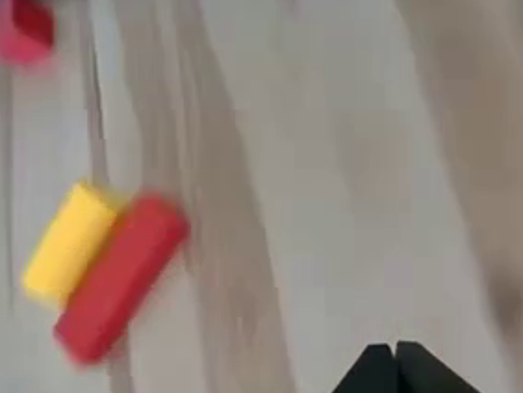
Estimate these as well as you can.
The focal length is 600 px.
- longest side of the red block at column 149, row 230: 0.10 m
